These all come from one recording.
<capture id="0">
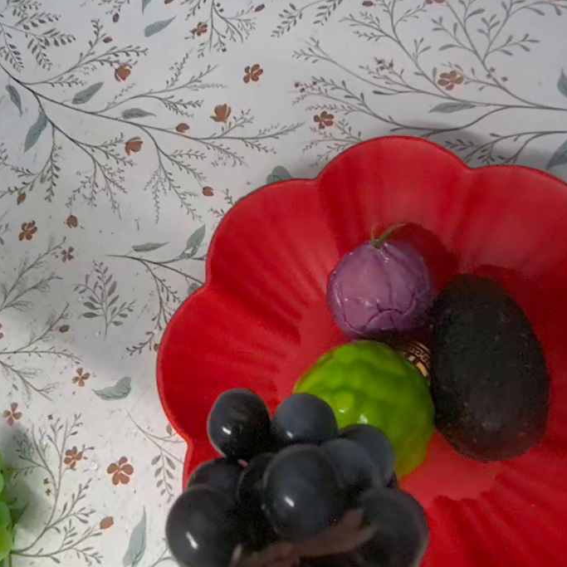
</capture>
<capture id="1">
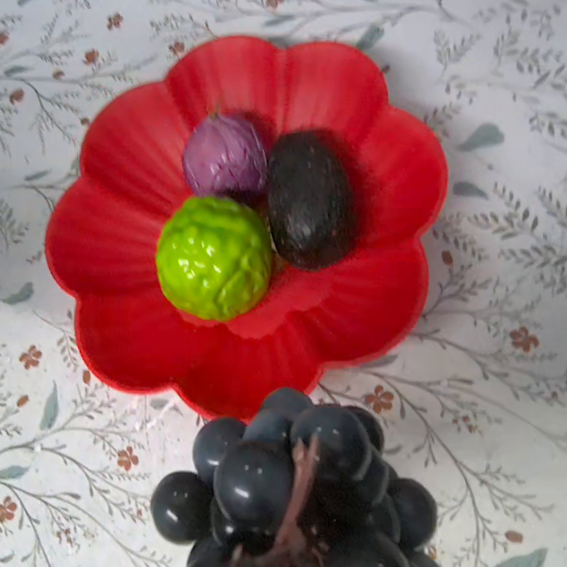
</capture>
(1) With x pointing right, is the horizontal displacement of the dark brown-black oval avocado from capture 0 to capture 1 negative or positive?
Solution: negative
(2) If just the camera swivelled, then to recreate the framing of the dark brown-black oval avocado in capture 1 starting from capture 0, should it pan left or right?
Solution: right
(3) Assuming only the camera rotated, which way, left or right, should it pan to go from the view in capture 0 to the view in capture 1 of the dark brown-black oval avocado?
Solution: right
